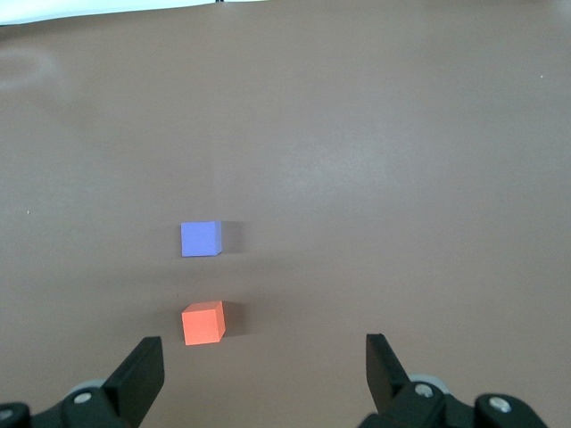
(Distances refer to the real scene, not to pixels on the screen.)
Tell me the distance between the point at <128, 193> and the point at <235, 152>. No need to be exact. Write numbers in words.
Twenty-three centimetres.
dist the point at <30, 363> to the point at <206, 25>? No need to be exact. Write numbers in words.
Seventy-five centimetres.
Based on this photo, what's the distance between the point at <53, 265> and the point at <316, 385>? No need to be exact. Write numbers in words.
Fifty-seven centimetres.
Depth to the point at <372, 40>, please. No need to be exact. Write numbers in words.
Sixty-five centimetres.
the depth at the point at <206, 25>? No need to be exact. Write numbers in words.
Sixty-six centimetres.
is the point at <30, 363> further away than 50 centimetres from cam
Yes.
how far away is the point at <128, 193> from the camera in this shot
No need to be exact. Write numbers in words.
Sixty-seven centimetres.
